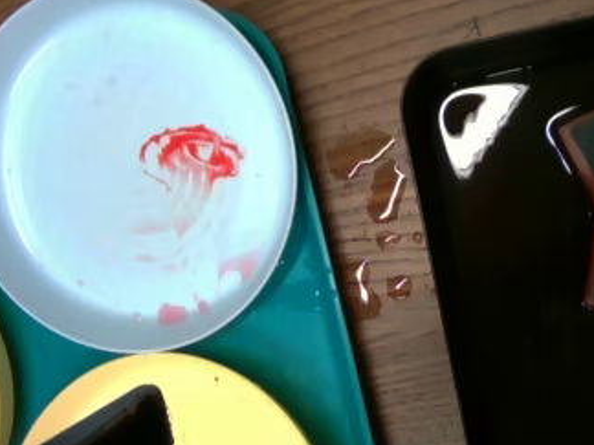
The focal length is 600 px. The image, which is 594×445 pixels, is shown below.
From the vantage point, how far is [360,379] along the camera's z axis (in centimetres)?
30.7

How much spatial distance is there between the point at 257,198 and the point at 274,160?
2.2 cm

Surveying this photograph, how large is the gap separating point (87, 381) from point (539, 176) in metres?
0.256

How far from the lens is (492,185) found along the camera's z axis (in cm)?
27.8

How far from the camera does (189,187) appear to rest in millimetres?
324

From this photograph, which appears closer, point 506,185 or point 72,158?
point 506,185

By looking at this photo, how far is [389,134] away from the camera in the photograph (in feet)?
0.978

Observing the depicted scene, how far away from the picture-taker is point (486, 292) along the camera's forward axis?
0.924ft

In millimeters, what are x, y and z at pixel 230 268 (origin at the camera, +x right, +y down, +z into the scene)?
(-33, 23, 318)

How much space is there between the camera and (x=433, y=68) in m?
0.254

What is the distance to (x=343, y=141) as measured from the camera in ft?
1.002

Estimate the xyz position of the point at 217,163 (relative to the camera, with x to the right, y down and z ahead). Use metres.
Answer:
(-0.039, -0.030, 0.316)

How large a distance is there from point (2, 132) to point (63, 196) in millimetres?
44

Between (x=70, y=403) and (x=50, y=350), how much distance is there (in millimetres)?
38

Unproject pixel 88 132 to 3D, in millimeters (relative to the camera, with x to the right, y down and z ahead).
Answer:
(-109, -49, 339)

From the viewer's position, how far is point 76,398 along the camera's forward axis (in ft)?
1.117

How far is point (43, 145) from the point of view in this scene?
0.346 metres

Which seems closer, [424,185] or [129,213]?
[424,185]

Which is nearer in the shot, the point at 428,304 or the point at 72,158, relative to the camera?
the point at 428,304

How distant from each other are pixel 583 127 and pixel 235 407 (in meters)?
0.221

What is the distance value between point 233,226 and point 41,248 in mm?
112
